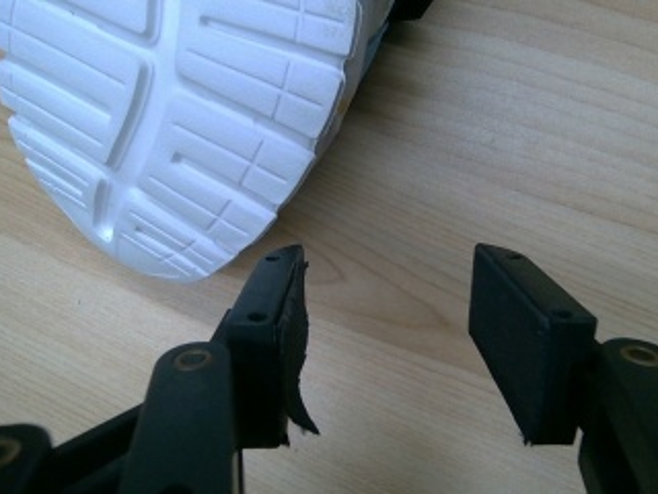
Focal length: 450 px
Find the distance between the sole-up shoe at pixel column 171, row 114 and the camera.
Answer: 11.1cm
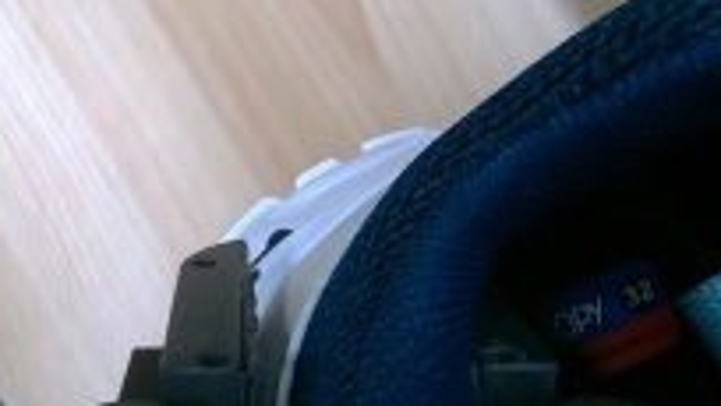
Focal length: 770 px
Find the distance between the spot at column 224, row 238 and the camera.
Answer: 18.1cm
